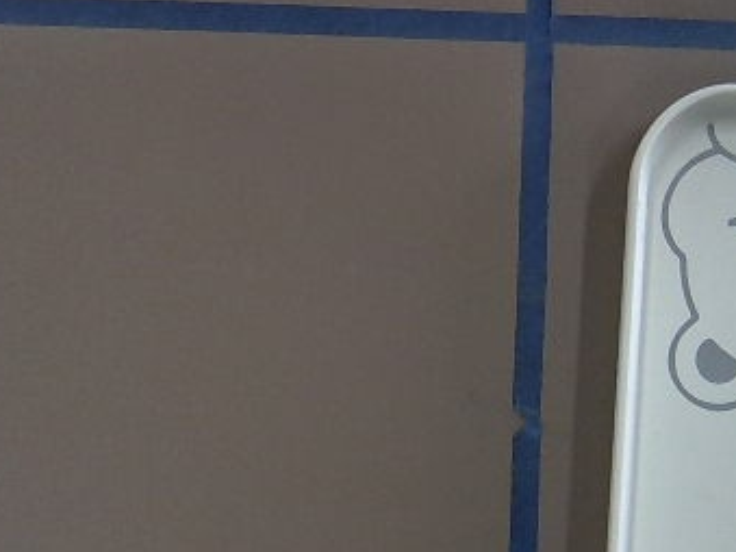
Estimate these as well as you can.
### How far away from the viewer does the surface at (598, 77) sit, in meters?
From the lens, the surface at (598, 77) is about 0.355 meters away.

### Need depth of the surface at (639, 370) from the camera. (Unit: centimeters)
In this image, the depth of the surface at (639, 370) is roughly 35.0 centimeters.

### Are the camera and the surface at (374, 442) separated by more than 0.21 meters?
yes

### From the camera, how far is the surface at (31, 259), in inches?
Measured from the camera, the surface at (31, 259) is 13.6 inches away.

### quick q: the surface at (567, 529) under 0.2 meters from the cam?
no

